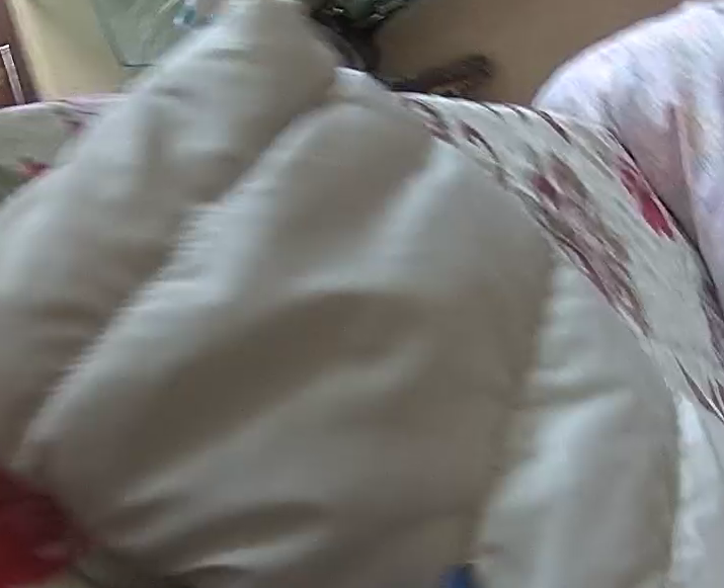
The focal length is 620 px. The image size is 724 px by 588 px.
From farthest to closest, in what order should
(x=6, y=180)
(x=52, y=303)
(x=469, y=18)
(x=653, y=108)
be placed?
(x=469, y=18)
(x=653, y=108)
(x=6, y=180)
(x=52, y=303)

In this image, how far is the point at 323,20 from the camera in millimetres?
774

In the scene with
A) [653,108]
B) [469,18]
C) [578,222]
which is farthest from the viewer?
[469,18]

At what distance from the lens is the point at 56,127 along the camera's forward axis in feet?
0.528

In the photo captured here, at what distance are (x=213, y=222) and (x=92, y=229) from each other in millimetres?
24

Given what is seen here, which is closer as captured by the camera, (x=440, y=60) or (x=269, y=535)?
(x=269, y=535)

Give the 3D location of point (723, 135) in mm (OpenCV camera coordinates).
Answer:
(250, -125, 377)

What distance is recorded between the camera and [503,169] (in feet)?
0.927

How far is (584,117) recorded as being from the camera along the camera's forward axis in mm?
431

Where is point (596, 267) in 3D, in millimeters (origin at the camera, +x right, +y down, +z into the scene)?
(118, -17, 302)

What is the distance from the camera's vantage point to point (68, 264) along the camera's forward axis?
0.356 feet

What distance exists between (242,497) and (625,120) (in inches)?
16.19

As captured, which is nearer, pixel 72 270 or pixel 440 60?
pixel 72 270

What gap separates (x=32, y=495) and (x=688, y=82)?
45.6cm

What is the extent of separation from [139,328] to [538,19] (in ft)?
2.265

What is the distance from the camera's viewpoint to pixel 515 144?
0.304 m

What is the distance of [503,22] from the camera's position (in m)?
0.690

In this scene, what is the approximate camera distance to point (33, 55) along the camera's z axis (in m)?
0.626

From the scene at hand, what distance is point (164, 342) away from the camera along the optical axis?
0.351ft

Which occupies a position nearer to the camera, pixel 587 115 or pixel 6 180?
pixel 6 180

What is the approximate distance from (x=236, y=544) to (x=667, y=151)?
1.341 ft

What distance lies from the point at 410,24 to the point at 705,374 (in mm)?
604

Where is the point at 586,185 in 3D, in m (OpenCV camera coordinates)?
(0.127, -0.066, 0.339)
